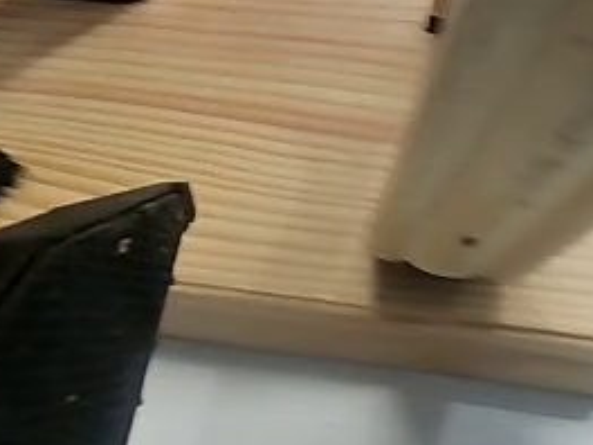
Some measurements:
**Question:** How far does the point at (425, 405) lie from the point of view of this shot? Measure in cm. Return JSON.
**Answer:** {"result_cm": 17.3}

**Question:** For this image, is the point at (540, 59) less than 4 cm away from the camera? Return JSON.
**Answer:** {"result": false}

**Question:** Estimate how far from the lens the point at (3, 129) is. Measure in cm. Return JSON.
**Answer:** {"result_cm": 21.8}

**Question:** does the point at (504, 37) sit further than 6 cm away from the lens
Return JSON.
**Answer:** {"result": true}

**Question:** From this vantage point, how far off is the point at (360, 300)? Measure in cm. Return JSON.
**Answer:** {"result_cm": 16.7}

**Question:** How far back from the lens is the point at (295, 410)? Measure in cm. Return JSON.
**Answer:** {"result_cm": 17.9}

